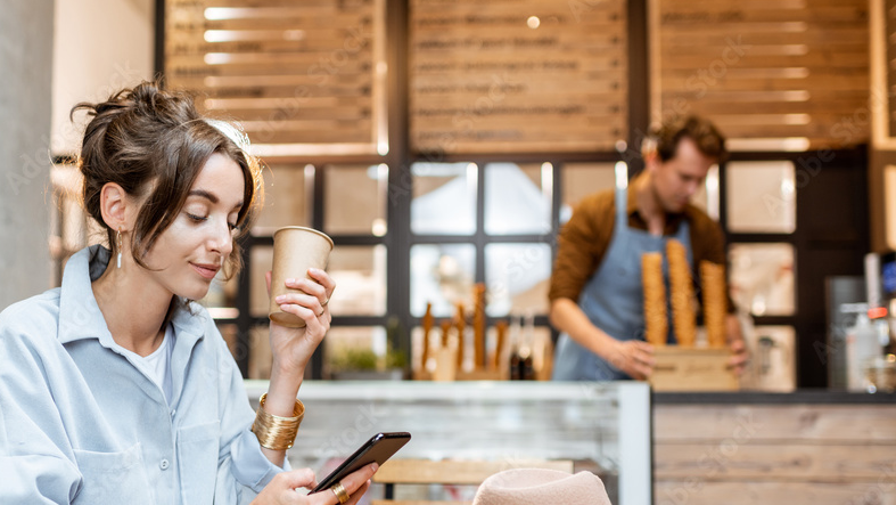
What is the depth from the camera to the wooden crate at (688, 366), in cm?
264.1
